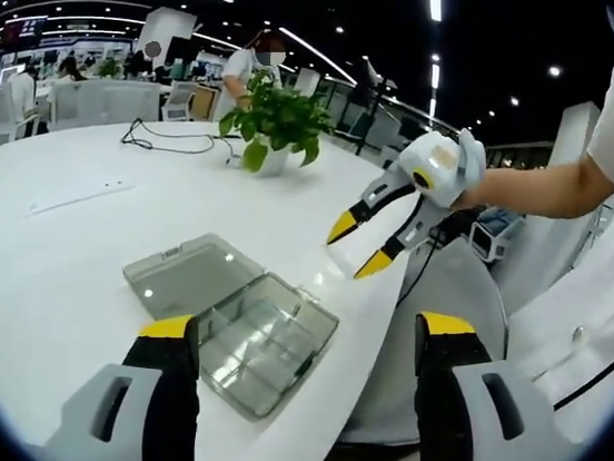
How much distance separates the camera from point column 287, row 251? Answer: About 17.4 inches.
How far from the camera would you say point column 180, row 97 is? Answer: About 86.1 inches.
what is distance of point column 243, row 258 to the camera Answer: About 13.0 inches.
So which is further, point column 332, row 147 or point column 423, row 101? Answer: Point column 423, row 101.
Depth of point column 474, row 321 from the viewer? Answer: About 10.0 inches.
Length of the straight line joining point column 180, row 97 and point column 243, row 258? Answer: About 112.1 inches.
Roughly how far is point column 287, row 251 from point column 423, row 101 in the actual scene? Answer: About 228.5 inches.
